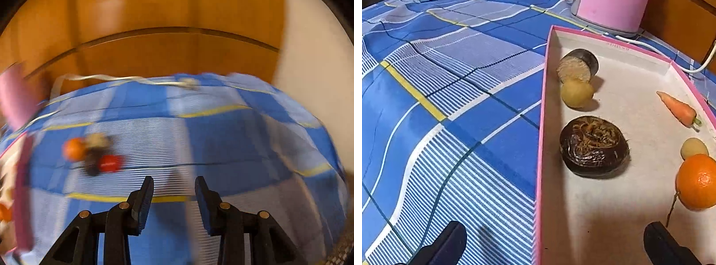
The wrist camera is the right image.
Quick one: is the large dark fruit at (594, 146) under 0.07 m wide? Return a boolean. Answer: True
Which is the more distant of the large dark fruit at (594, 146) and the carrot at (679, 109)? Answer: The carrot.
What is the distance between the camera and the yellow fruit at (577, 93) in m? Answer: 0.179 m.
